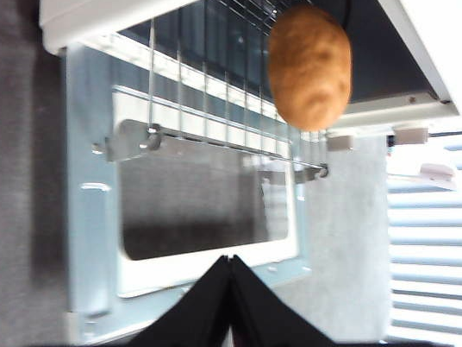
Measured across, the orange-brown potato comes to 2.4 in.
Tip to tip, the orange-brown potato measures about 3.6 in.
